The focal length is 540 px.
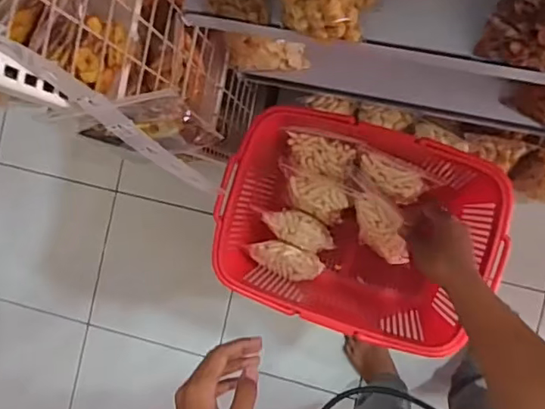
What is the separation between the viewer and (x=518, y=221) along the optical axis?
4.869 feet

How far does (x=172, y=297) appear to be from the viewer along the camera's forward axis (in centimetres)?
178.6

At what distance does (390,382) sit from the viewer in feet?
4.581

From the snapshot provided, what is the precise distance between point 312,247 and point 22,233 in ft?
4.264

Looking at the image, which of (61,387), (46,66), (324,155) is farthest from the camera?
(61,387)

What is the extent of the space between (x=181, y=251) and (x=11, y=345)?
0.630 meters

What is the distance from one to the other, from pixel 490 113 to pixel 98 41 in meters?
0.662

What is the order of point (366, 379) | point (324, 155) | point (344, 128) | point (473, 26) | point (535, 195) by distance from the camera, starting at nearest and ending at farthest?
point (473, 26) < point (344, 128) < point (324, 155) < point (535, 195) < point (366, 379)

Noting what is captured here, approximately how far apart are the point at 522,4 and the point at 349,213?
49.7 cm

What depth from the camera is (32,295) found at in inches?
72.17

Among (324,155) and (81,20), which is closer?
(81,20)

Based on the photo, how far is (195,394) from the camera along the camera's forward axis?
540mm

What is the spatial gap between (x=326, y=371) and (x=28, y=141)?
3.848 ft

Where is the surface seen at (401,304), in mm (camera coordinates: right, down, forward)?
(234, 181, 963)

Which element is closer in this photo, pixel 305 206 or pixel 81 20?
pixel 81 20

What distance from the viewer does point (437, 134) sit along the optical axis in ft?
3.835

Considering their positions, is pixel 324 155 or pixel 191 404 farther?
pixel 324 155

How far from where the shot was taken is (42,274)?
5.993 feet

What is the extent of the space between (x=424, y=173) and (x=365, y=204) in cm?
10.4

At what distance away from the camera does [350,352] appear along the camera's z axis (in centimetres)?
146.2

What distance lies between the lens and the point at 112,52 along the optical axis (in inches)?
24.83

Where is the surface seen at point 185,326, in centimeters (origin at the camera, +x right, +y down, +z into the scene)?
(-29.5, 41.4, 180.3)

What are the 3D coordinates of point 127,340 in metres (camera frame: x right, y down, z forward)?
(-0.468, 0.440, 1.723)
